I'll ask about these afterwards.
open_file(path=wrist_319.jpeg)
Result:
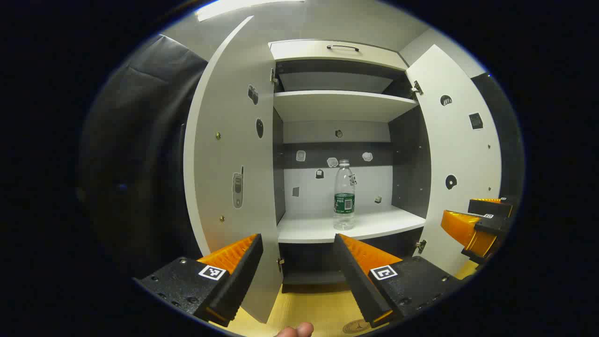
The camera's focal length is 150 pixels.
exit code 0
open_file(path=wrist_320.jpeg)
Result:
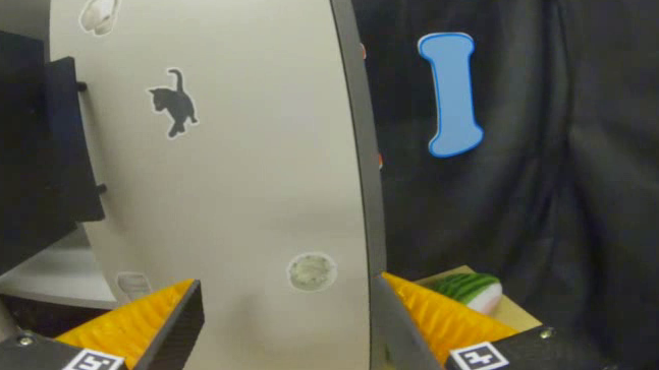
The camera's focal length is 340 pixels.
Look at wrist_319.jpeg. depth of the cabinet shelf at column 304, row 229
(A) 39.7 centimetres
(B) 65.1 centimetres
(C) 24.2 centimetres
(A)
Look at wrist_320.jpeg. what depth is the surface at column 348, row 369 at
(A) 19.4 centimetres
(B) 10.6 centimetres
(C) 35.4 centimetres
(C)
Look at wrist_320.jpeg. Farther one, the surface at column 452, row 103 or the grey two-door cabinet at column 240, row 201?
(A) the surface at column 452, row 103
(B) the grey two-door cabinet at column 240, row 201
(A)
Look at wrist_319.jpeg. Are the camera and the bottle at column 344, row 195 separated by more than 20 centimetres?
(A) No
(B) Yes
(B)
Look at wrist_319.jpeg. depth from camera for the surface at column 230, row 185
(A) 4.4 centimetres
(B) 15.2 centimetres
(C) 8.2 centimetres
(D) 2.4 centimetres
(B)
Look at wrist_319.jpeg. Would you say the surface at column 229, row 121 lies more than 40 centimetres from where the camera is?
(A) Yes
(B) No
(B)
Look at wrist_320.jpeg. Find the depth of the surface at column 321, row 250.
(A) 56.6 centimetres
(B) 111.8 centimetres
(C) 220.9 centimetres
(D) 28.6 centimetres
(D)
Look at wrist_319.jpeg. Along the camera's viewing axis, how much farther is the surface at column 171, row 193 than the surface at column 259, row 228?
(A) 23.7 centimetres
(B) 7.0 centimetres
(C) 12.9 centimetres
(A)
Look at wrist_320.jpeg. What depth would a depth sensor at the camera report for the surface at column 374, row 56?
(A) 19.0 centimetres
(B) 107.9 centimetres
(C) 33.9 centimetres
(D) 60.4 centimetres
(D)
